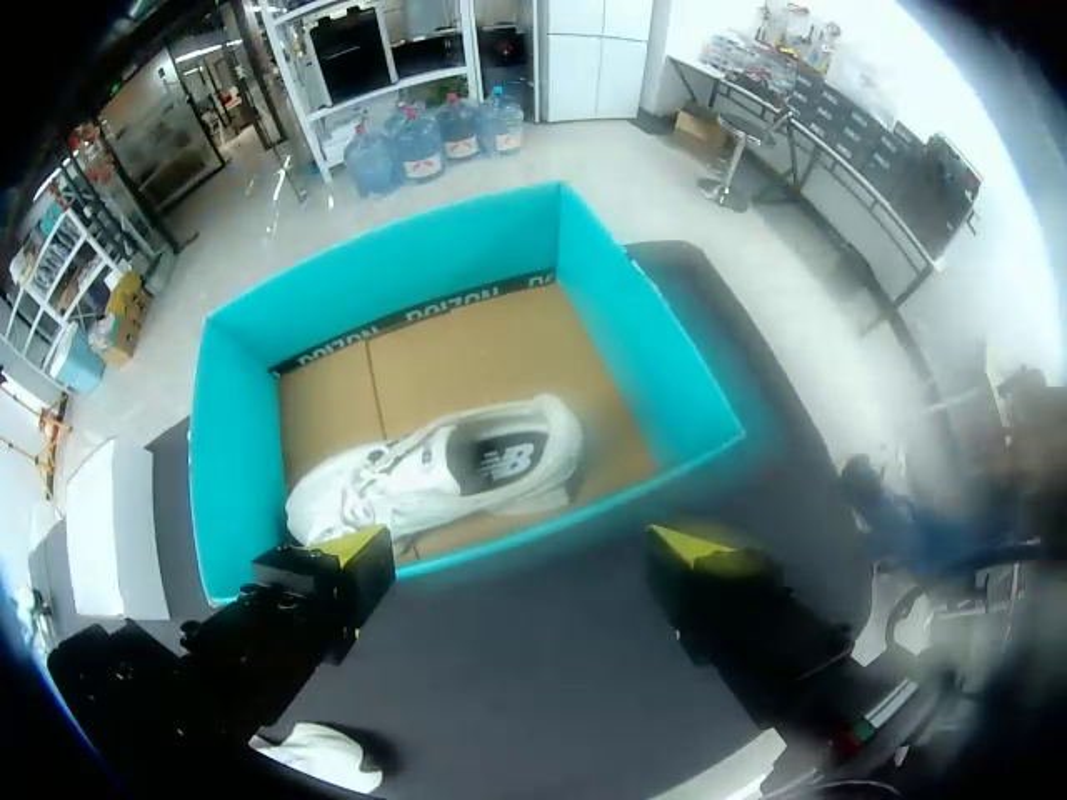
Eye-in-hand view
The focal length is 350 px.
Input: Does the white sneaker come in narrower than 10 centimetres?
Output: Yes
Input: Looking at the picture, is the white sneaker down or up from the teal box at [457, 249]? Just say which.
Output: Down
